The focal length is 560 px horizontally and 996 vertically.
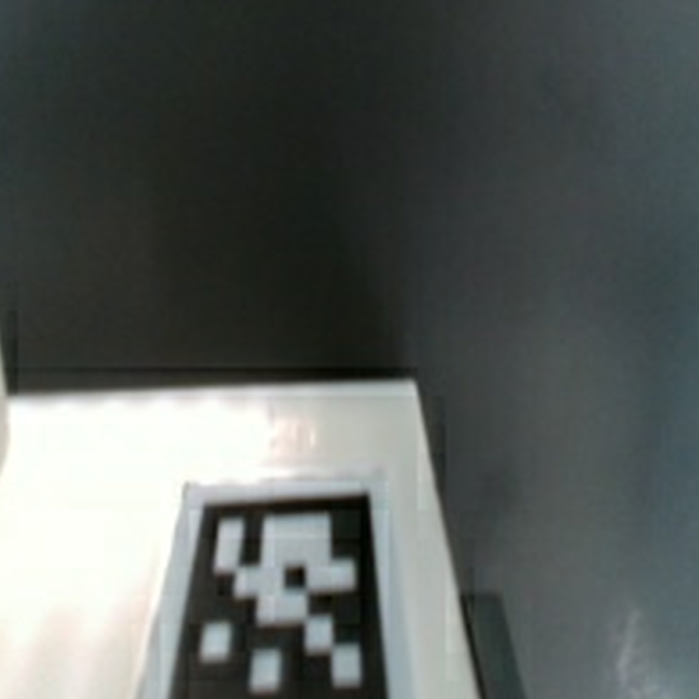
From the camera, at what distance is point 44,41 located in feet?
0.252

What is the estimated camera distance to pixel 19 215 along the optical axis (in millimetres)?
82

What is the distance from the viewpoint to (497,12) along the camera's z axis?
7.8 centimetres

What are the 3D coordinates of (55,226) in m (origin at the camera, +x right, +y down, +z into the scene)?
(-0.044, -0.010, 0.083)

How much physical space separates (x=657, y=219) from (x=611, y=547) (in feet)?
0.110

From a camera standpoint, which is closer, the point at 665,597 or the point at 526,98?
the point at 526,98

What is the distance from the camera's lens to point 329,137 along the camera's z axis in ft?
0.267

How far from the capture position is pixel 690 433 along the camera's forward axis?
3.77 inches

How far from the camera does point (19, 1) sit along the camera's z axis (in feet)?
0.248

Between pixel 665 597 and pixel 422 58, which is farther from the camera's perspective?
pixel 665 597

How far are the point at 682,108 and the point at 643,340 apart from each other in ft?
0.068

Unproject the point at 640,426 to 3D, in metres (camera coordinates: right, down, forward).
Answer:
(0.048, 0.007, 0.095)

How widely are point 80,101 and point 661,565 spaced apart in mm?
104

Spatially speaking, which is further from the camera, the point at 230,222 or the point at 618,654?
the point at 618,654

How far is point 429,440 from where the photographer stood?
94 mm

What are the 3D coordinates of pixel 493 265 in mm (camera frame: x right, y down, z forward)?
(22, -7, 87)

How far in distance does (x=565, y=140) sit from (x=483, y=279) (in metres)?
0.016

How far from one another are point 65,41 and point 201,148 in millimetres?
20

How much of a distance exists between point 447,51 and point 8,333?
71mm

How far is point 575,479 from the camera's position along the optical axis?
0.318 feet

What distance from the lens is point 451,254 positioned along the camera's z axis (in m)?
0.086
